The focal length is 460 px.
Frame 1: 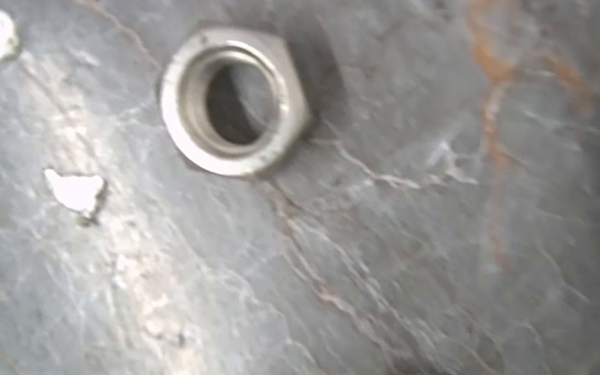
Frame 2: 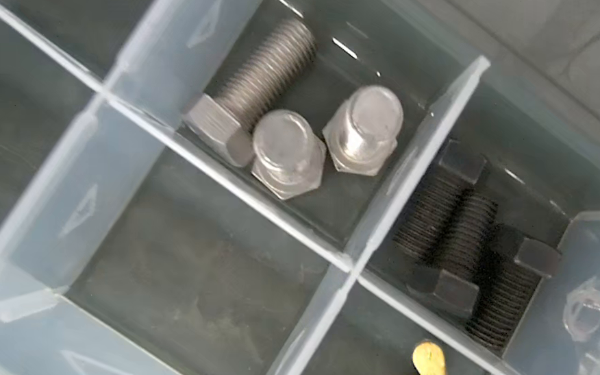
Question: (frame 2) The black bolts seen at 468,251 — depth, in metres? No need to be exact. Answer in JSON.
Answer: {"estimate_m": 0.15}

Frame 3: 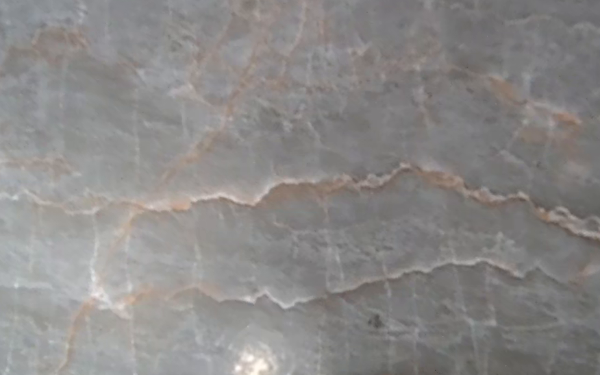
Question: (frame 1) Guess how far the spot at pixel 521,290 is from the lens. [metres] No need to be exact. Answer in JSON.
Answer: {"estimate_m": 0.09}

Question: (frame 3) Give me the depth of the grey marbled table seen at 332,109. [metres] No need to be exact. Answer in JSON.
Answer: {"estimate_m": 0.10}

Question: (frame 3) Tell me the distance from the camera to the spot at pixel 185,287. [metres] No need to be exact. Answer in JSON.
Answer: {"estimate_m": 0.11}

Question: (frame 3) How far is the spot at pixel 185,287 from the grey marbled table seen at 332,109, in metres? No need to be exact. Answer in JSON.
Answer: {"estimate_m": 0.05}

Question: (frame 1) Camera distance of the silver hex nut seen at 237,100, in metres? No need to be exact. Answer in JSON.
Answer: {"estimate_m": 0.09}

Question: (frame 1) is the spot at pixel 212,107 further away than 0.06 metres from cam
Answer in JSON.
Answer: {"estimate": true}

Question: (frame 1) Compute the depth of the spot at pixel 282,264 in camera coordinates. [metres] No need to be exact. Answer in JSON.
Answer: {"estimate_m": 0.10}

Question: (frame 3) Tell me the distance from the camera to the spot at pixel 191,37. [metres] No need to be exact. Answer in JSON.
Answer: {"estimate_m": 0.11}

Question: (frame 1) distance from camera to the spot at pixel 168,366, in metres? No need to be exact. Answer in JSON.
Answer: {"estimate_m": 0.10}

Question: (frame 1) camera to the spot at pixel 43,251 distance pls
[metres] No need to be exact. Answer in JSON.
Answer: {"estimate_m": 0.10}

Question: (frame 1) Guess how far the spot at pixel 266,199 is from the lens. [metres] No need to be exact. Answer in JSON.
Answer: {"estimate_m": 0.10}

